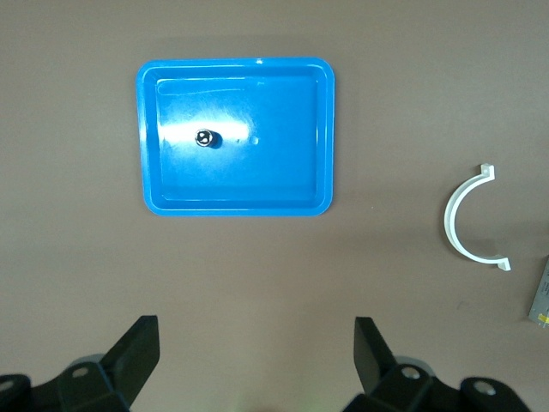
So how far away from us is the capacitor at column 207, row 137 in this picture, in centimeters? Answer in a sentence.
The camera is separated from the capacitor at column 207, row 137 by 55.1 centimeters.
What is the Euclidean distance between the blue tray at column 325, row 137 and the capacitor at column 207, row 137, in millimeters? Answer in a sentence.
From the blue tray at column 325, row 137 to the capacitor at column 207, row 137 it is 199 millimeters.
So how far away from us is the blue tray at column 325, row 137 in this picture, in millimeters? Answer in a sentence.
Looking through the camera, the blue tray at column 325, row 137 is about 566 millimeters away.
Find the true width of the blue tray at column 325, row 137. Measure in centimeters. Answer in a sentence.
The width across the blue tray at column 325, row 137 works out to 33.4 centimeters.
